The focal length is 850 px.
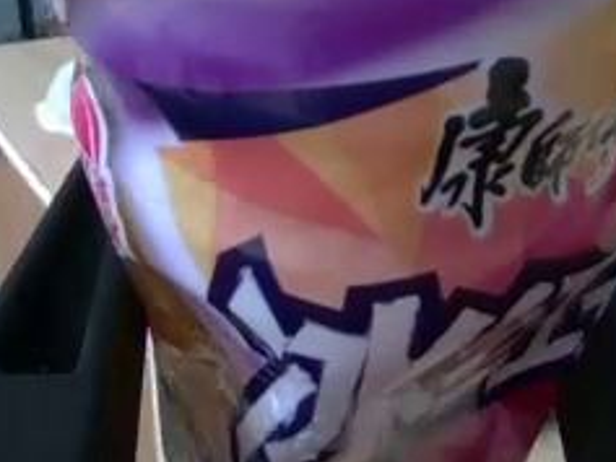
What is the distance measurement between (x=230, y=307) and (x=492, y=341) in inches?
0.98

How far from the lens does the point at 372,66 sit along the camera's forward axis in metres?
0.062

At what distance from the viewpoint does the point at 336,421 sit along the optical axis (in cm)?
8.5

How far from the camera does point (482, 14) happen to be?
0.197 ft

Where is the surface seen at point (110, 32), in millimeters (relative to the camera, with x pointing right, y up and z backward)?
(-16, 16, -67)

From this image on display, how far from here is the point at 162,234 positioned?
77 millimetres

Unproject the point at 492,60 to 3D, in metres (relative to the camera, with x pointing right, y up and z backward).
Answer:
(0.014, 0.013, -0.063)

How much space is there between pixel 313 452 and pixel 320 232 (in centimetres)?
2.8

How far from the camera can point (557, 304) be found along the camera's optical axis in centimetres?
8.3

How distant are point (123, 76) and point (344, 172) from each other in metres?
0.020

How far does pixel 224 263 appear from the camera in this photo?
2.96 inches

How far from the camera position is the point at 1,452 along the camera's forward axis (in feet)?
0.244

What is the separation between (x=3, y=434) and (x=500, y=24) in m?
0.054

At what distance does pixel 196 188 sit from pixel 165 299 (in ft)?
0.058

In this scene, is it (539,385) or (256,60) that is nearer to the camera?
(256,60)

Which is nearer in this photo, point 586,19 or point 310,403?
point 586,19

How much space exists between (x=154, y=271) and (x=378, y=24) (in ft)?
0.114

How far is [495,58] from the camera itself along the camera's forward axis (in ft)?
0.206

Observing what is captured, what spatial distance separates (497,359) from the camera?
84 mm

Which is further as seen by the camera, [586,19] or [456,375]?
[456,375]

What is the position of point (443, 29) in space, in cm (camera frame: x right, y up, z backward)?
(1.0, 1.4, -6.0)
